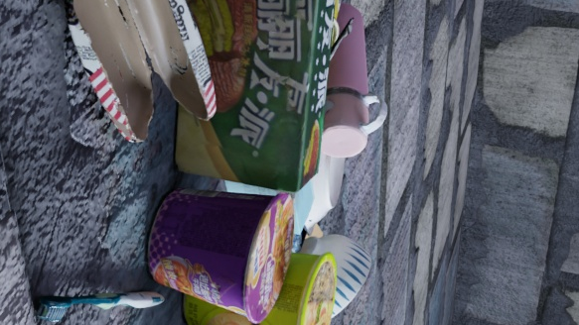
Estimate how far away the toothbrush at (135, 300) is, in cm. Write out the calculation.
Edges: (35, 309), (162, 303)
True size across the line of sight ≈ 9.6 cm
Size in pixels = √((162 − 35)² + (309 − 303)²) = 127 px
Focal length ≈ 910 px
Distance = focal length × true size ÷ size in pixels = 910 × 9.6 ÷ 127 = 68.8 cm
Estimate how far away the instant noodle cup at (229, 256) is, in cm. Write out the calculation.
Edges: (146, 252), (292, 252)
True size across the line of sight ≈ 12.4 cm
Size in pixels = 292 − 146 = 146 px
Distance = focal length × true size ÷ size in pixels = 910 × 12.4 ÷ 146 = 77.3 cm
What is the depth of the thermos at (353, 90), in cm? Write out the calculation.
Edges: (352, 4), (337, 158)
True size across the line of sight ≈ 17.3 cm
Size in pixels = √((352 − 337)² + (158 − 4)²) = 155 px
Distance = focal length × true size ÷ size in pixels = 910 × 17.3 ÷ 155 = 101.6 cm
